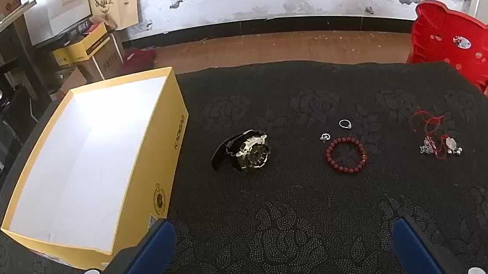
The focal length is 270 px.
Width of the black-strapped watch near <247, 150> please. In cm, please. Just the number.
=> 8.3
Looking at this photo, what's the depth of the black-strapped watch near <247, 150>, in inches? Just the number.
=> 14.4
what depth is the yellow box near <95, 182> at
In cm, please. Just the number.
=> 38.2
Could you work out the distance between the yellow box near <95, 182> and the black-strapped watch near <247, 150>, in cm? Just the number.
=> 28.5
